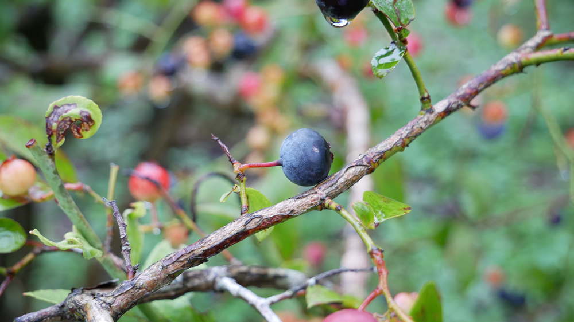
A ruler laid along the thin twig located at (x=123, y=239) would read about 13 millimeters.
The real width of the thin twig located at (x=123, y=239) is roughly 1 millimeter.
